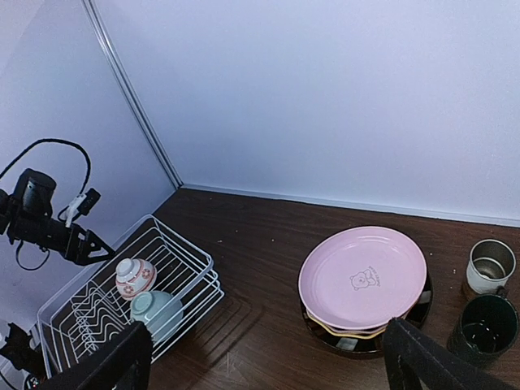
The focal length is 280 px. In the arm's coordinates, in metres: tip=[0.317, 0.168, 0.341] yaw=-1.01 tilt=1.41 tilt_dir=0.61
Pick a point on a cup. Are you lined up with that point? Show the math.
Cup: pixel (484, 333)
Where the gripper would land if lowered vertically: below the picture
Gap right in the picture: about 0.240 m
Gap up in the picture: about 0.075 m
Picture right, in the arm's axes = (cos(yaw), sin(yaw)) = (cos(-1.01), sin(-1.01)) = (0.532, -0.847)
Picture up, in the arm's axes = (-sin(yaw), cos(yaw)) = (0.847, 0.532)
Move = gap right * picture right + gap up * picture up = 0.240 * (0.532, -0.847) + 0.075 * (0.847, 0.532) = (0.191, -0.163) m
New position = tip + move = (0.317, 0.168) + (0.191, -0.163) = (0.508, 0.005) m
Distance to move = sqrt(0.191^2 + (-0.163)^2) = 0.251 m
Lined up (within 0.02 m)? 0.251 >= 0.02, so no
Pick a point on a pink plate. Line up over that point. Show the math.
Pink plate: pixel (363, 276)
Where the gripper would land if lowered vertically: below the picture
Gap right in the picture: about 0.073 m
Gap up in the picture: about 0.218 m
Picture right, in the arm's axes = (cos(yaw), sin(yaw)) = (cos(-1.01), sin(-1.01)) = (0.532, -0.847)
Picture up, in the arm's axes = (-sin(yaw), cos(yaw)) = (0.847, 0.532)
Move = gap right * picture right + gap up * picture up = 0.073 * (0.532, -0.847) + 0.218 * (0.847, 0.532) = (0.223, 0.054) m
New position = tip + move = (0.317, 0.168) + (0.223, 0.054) = (0.540, 0.222) m
Distance to move = sqrt(0.223^2 + 0.054^2) = 0.229 m
Already lined up (within 0.02 m)? 0.229 >= 0.02, so no
